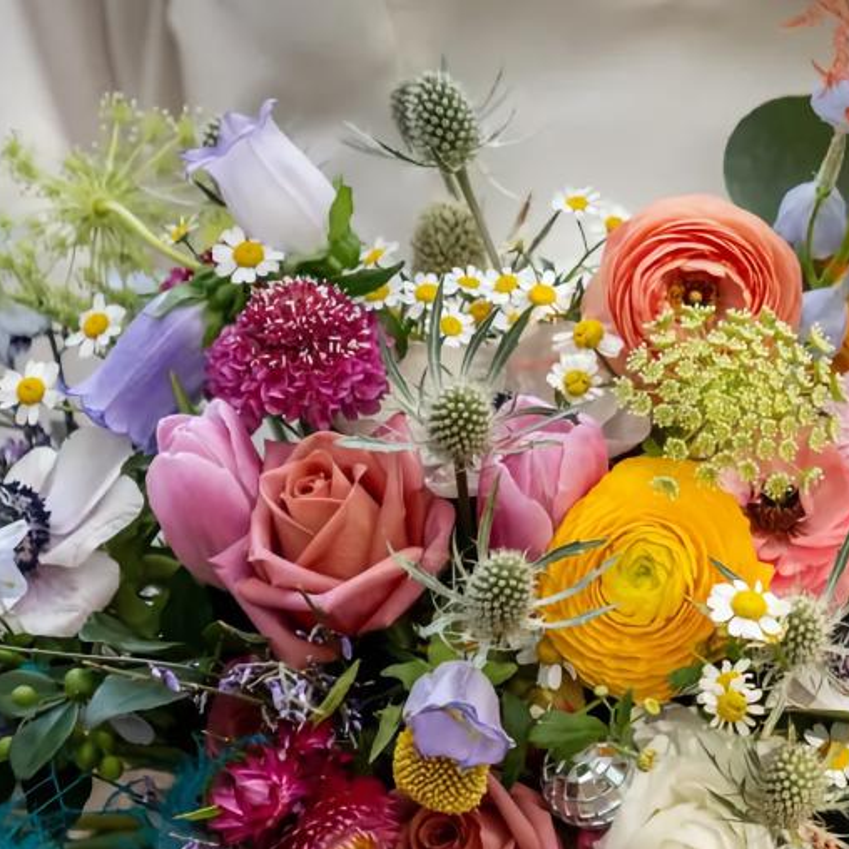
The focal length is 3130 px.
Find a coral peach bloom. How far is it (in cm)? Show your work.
Pixel: (333, 543)
Edge pixels: (258, 627), (415, 455)
Span in pixels = sqrt((415 - 258)^2 + (627 - 455)^2) = 233 px
True span ≈ 6.7 cm
Distance from the camera = focal length * true span / span in pixels = 3130 * 6.7 / 233 = 90.0 cm
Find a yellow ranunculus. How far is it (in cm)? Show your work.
Pixel: (645, 574)
Edge pixels: (599, 686), (691, 463)
Span in pixels = sqrt((691 - 599)^2 + (686 - 463)^2) = 241 px
True span ≈ 6.9 cm
Distance from the camera = focal length * true span / span in pixels = 3130 * 6.9 / 241 = 89.6 cm
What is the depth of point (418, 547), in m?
0.91
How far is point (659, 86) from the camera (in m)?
1.15
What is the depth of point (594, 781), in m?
0.90
